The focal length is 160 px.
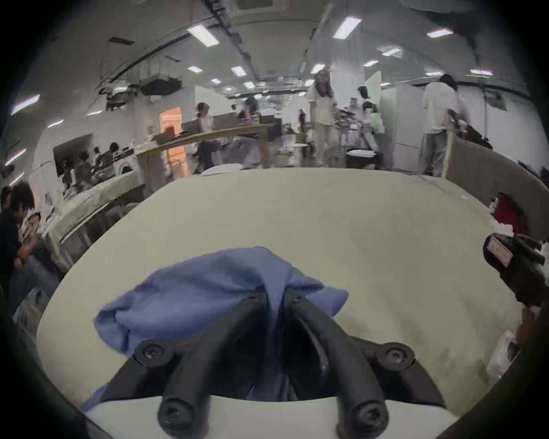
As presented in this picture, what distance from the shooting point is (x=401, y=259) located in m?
0.27

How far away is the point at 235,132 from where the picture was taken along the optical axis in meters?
1.42

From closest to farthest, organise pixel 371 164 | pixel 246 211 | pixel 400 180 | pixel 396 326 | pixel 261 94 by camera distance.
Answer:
pixel 396 326, pixel 246 211, pixel 400 180, pixel 371 164, pixel 261 94

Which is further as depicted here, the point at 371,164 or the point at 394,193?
the point at 371,164

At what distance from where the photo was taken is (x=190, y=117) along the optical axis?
5061 millimetres

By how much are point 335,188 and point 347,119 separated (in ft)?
8.90

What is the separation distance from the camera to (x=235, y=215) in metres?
0.46

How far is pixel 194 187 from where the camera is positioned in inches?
28.89

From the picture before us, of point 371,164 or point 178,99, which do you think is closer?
point 371,164

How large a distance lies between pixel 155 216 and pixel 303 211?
53.2 cm

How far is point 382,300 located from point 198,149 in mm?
2638

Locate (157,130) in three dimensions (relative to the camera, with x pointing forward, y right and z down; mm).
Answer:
(5183, -5114, -3906)

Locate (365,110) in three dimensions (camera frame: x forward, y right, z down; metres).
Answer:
(1.993, 1.482, -1.794)

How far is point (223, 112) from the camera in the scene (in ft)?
21.95

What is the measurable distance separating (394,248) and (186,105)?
7.48 m

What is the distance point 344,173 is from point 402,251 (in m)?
0.58

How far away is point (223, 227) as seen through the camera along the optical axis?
0.41m

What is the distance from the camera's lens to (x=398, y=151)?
2.29 metres

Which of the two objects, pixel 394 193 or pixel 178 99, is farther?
pixel 178 99

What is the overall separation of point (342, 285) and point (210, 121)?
7.322 ft

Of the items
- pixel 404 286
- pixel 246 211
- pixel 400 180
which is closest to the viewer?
pixel 404 286

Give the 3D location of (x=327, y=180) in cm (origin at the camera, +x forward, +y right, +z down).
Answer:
(68.0, 23.2, -17.4)

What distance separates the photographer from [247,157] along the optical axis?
2.24 meters
